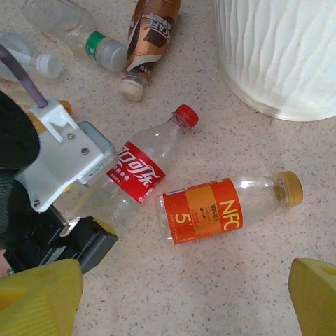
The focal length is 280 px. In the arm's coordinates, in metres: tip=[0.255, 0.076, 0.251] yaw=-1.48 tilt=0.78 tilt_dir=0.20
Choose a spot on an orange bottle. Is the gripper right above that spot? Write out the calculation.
Orange bottle: at (215, 210)
Where the gripper would land: (207, 264)
Gap right in the picture ≈ 0.012 m
Gap up in the picture ≈ 0.052 m
Picture right, in the arm's axes = (cos(yaw), sin(yaw)) = (cos(-1.48), sin(-1.48)) = (0.091, -0.996)
Picture up, in the arm's axes = (-sin(yaw), cos(yaw)) = (0.996, 0.091)
Move = gap right × picture right + gap up × picture up = 0.012 × (0.091, -0.996) + 0.052 × (0.996, 0.091) = (0.053, -0.007) m
New position = tip + move = (0.255, 0.076) + (0.053, -0.007) = (0.308, 0.069) m
Length of the move = √(0.053² + (-0.007)²) = 0.053 m
Lined up (within 0.02 m)? 0.053 ≥ 0.02, so no
